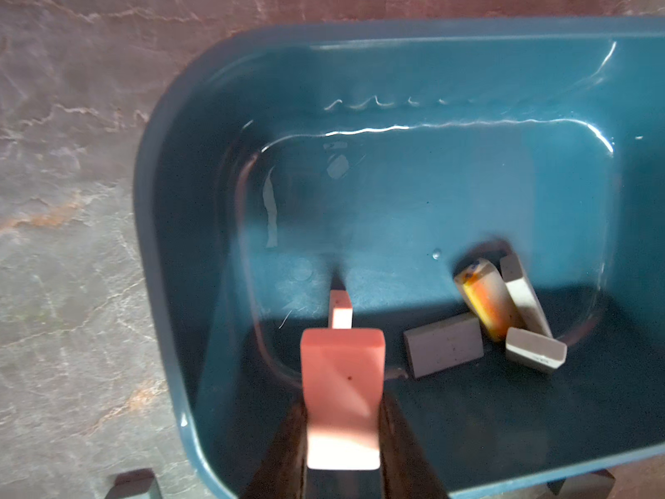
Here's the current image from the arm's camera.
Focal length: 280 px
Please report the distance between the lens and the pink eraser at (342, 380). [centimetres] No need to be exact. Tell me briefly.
Approximately 8 cm.

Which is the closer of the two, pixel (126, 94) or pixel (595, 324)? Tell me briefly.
Going with pixel (126, 94).

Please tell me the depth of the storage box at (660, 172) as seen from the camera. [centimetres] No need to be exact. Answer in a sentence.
The depth is 14 cm.

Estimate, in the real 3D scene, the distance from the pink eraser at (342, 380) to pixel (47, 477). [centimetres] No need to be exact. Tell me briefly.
Estimated: 20 cm.

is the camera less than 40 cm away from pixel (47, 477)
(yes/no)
yes

